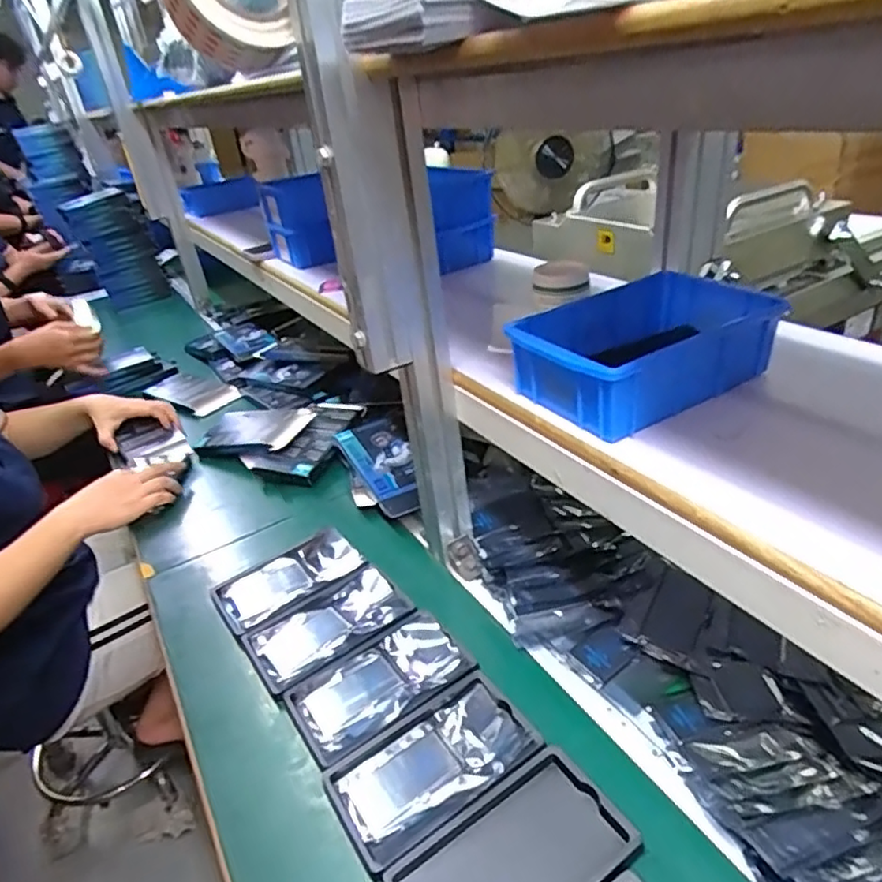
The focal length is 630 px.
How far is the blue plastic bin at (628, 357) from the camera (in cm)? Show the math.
Endpoints: (520, 394), (788, 305)
Physical size ~ 23.7 cm
Size in the image = sqrt((788 - 520)**2 + (394 - 305)**2) = 282 px
Depth = focal length * physical size / size in the image = 630 * 23.7 / 282 = 52.9 cm
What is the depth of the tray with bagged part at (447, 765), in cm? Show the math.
Endpoints: (347, 831), (510, 706)
Physical size ~ 16.5 cm
Size in the image = sqrt((510 - 347)**2 + (831 - 706)**2) = 205 px
Depth = focal length * physical size / size in the image = 630 * 16.5 / 205 = 50.7 cm
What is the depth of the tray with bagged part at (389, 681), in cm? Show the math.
Endpoints: (301, 735), (448, 635)
Physical size ~ 16.4 cm
Size in the image = sqrt((448 - 301)**2 + (735 - 635)**2) = 178 px
Depth = focal length * physical size / size in the image = 630 * 16.4 / 178 = 58.0 cm
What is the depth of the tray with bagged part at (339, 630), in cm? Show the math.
Endpoints: (256, 668), (392, 583)
Physical size ~ 16.5 cm
Size in the image = sqrt((392 - 256)**2 + (668 - 583)**2) = 160 px
Depth = focal length * physical size / size in the image = 630 * 16.5 / 160 = 65.0 cm
